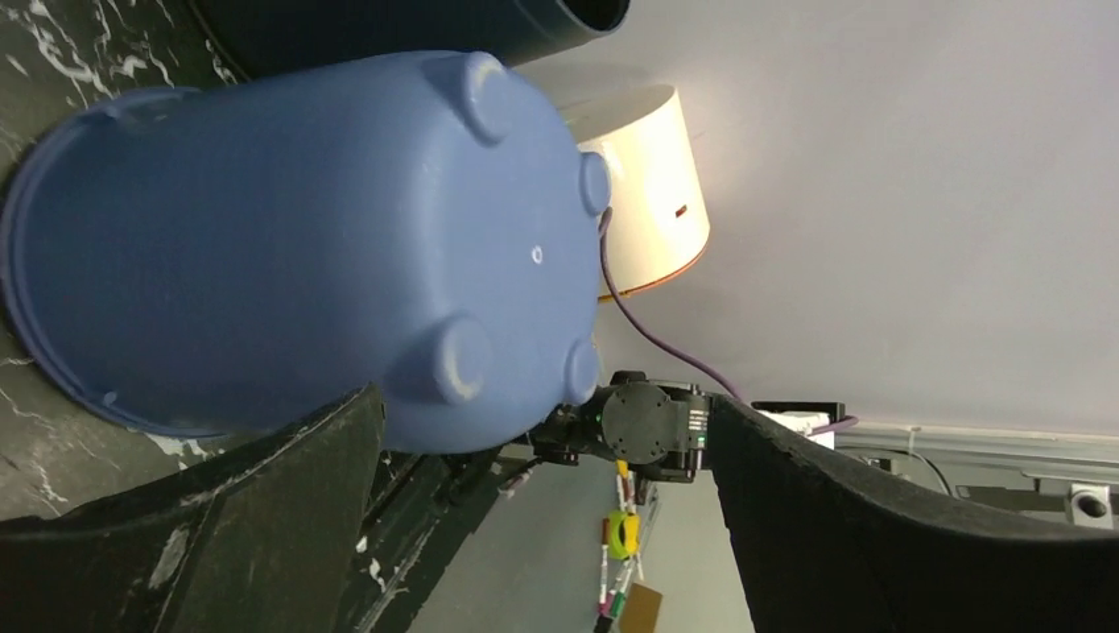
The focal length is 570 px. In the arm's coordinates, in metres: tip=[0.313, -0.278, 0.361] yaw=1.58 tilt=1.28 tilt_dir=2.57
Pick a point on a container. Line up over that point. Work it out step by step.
Container: pixel (301, 236)
Spot straight below the gripper: (8, 373)
Gap right in the picture ~ 0.018 m
Gap up in the picture ~ 0.057 m
Picture right, in the arm's axes = (cos(yaw), sin(yaw)) = (cos(1.58), sin(1.58)) = (-0.009, 1.000)
Picture up, in the arm's axes = (-sin(yaw), cos(yaw)) = (-1.000, -0.009)
Move = gap right * picture right + gap up * picture up = 0.018 * (-0.009, 1.000) + 0.057 * (-1.000, -0.009) = (-0.057, 0.017) m
Target = tip + move = (0.313, -0.278) + (-0.057, 0.017) = (0.256, -0.261) m
Length of the move = sqrt((-0.057)**2 + 0.017**2) = 0.059 m
Already lined up (within 0.02 m)? 0.059 >= 0.02, so no
